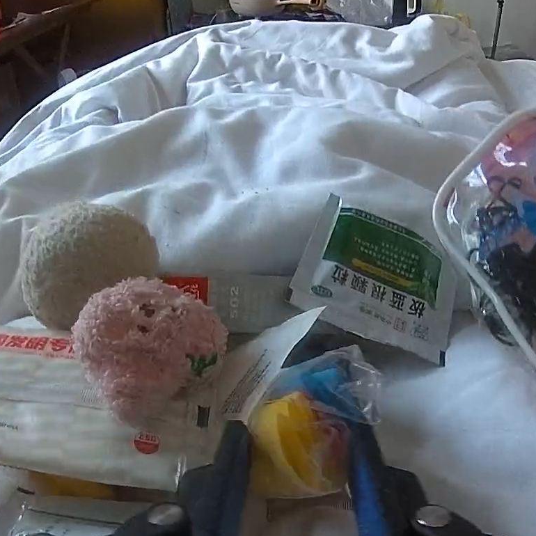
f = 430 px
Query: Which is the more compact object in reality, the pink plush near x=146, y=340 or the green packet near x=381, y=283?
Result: pink plush
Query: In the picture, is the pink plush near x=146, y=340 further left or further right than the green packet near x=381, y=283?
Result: left
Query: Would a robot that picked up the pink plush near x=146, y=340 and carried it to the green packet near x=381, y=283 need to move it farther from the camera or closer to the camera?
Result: farther
